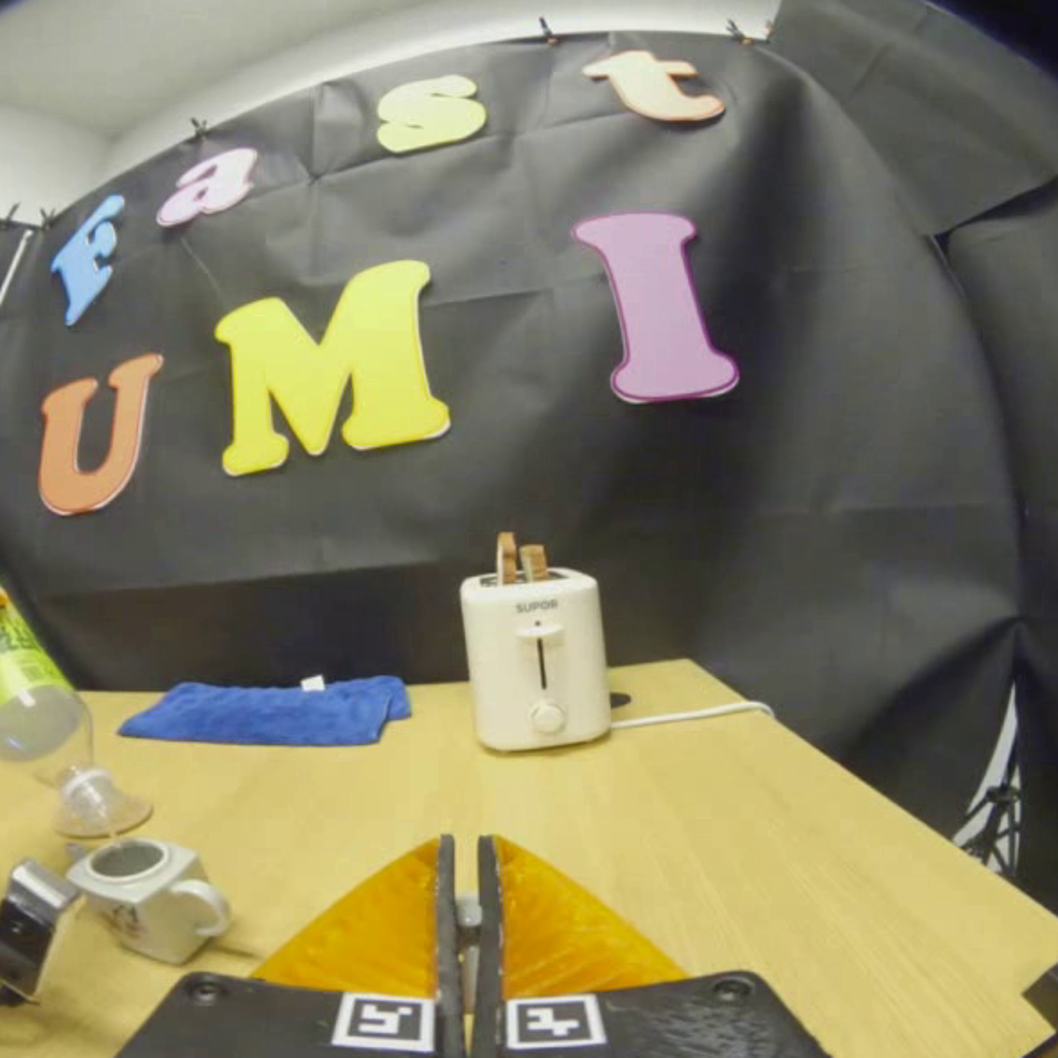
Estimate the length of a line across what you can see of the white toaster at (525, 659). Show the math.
Real size ≈ 12.1 cm
Opposite edges: (467, 666), (605, 651)
Size in pixels = sqrt((605 - 467)^2 + (666 - 651)^2) = 139 px
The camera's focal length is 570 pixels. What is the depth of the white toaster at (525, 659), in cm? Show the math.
Distance = focal length * real size / size in pixels = 570 * 12.1 / 139 = 49.6 cm
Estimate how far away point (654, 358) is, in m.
0.60
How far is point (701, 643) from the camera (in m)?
0.69
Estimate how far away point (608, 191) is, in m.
0.61
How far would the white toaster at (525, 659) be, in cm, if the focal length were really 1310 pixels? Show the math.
Distance = focal length * real size / size in pixels = 1310 * 12.1 / 139 = 114.0 cm
